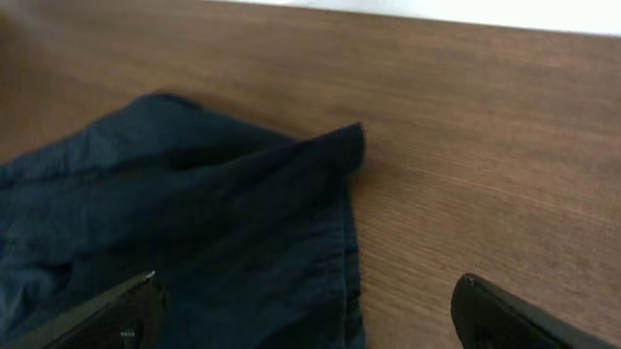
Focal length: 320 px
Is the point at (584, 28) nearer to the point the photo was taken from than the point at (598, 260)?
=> no
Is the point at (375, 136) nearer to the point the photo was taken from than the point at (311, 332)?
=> no
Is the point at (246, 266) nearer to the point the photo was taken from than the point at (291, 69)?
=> yes
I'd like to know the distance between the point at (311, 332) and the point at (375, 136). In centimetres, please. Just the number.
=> 15.7
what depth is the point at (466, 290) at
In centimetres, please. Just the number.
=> 8.9
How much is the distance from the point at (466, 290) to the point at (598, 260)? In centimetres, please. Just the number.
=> 16.6
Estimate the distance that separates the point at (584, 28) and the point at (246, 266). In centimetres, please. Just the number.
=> 32.0
